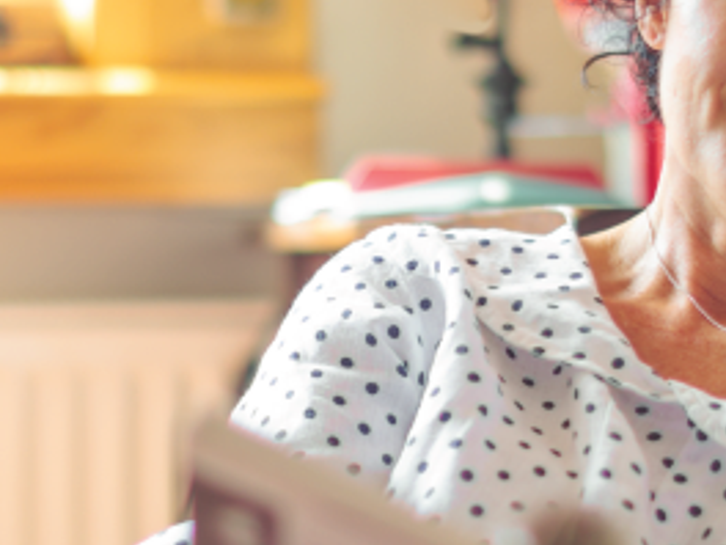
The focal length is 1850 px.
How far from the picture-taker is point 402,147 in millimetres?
2320

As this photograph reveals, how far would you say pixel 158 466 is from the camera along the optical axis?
2046 millimetres

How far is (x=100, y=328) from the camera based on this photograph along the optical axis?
80.2 inches

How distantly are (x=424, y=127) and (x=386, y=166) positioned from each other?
1.38ft

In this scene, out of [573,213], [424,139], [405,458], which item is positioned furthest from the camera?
[424,139]

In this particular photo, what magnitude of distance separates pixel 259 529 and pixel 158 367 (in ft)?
4.59

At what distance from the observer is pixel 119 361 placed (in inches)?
80.4

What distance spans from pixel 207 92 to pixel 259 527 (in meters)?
1.45

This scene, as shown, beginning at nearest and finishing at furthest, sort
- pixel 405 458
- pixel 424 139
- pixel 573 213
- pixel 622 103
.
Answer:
pixel 405 458, pixel 573 213, pixel 622 103, pixel 424 139

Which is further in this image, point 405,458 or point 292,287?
point 292,287

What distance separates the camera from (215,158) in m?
2.09

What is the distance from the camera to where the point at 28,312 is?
2.02 meters

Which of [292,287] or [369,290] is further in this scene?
[292,287]

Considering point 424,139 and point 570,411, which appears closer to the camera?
point 570,411

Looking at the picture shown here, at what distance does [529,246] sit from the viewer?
4.05 ft

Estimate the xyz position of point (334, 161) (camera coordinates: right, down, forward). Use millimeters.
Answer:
(-37, -138, 2307)

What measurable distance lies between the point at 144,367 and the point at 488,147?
0.49 metres

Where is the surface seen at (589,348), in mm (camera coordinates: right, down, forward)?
(136, 46, 1121)

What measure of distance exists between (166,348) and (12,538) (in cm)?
27

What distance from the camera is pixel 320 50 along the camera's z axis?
2.29 metres

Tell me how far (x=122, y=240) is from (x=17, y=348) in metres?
0.23

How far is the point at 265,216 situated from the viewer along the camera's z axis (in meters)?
2.21

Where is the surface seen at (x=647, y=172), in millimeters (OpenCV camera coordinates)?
(291, -102, 1916)
